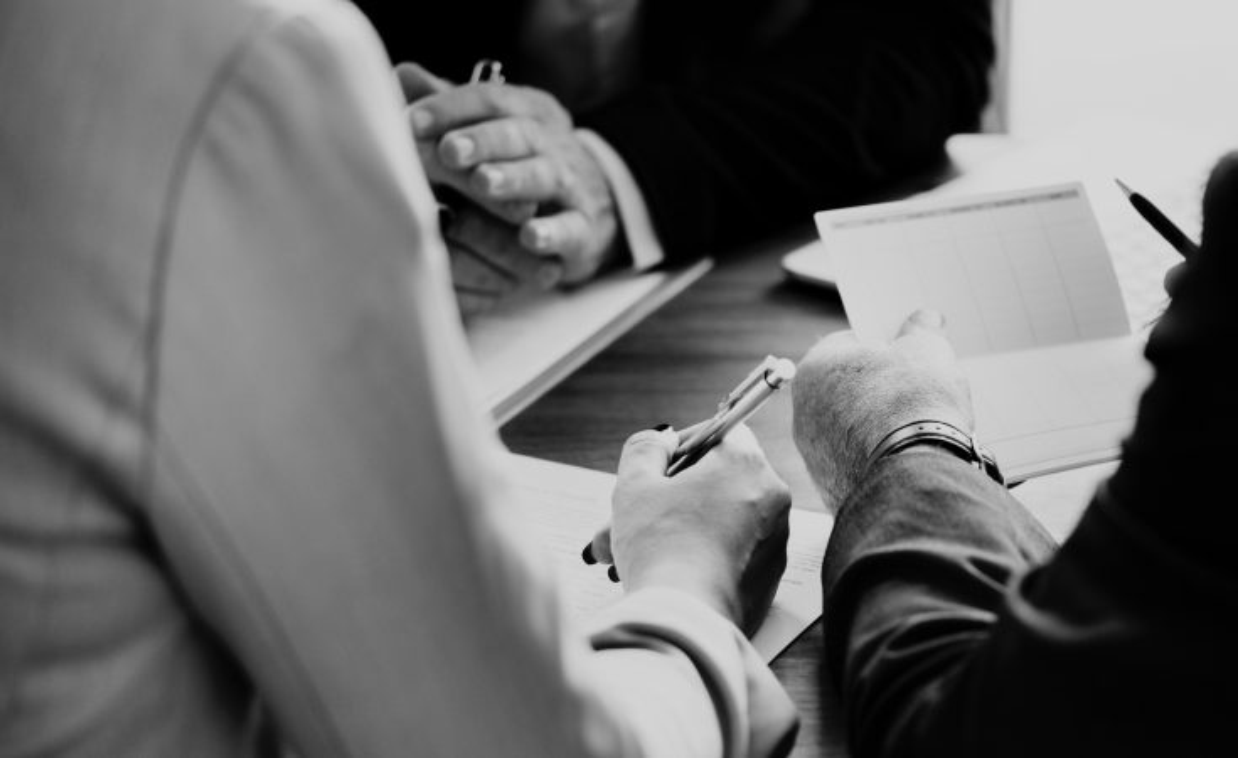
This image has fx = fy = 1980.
Compare the depth of the spot at pixel [613, 270] and the document at [1004, 312]. Which is farther? the spot at pixel [613, 270]
Looking at this photo, is the wristwatch or the white shirt cuff farther from where the picture was taken? the white shirt cuff
Determine the distance from the wristwatch at [939, 440] to the spot at pixel [613, 270]. (in cm) Round it. approximately 51 cm
What depth does the camera see the spot at pixel [869, 612] at? (in cm) Round it. approximately 93 cm
